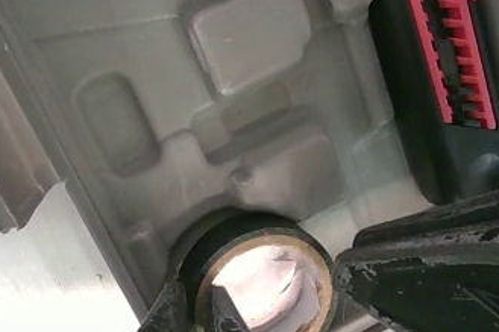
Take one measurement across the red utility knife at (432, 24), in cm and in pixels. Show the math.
Physical size ≈ 2.5 cm
Edge pixels: (375, 37), (474, 16)
Apparent size = √((474 − 375)² + (37 − 16)²) = 101 px
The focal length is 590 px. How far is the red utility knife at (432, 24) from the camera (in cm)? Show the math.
Depth = focal length × physical size / apparent size = 590 × 2.5 / 101 = 14.6 cm
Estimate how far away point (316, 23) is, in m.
0.148
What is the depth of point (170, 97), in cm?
14.5
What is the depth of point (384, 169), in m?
0.170
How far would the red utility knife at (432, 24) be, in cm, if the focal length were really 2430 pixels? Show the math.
Depth = focal length × physical size / apparent size = 2430 × 2.5 / 101 = 60.1 cm
